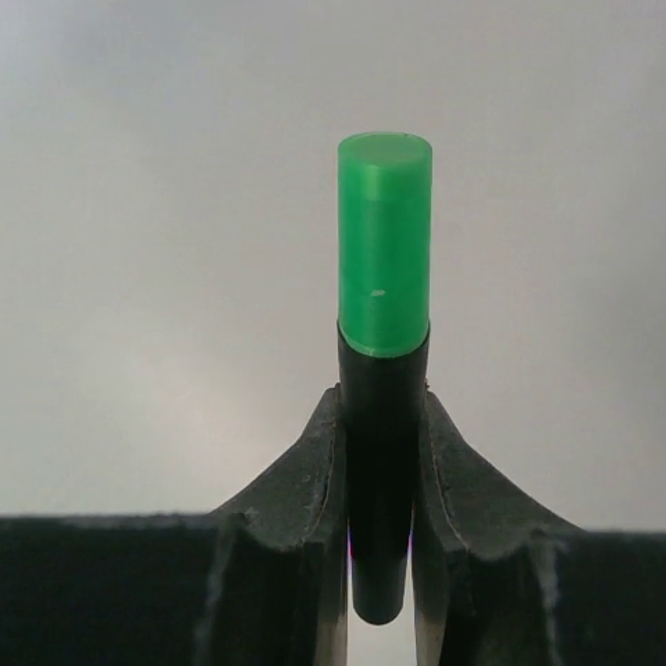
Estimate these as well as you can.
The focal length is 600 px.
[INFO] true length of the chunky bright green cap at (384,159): 1.4 in
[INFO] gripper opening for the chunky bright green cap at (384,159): 0.5 in
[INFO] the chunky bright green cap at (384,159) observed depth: 3.5 in
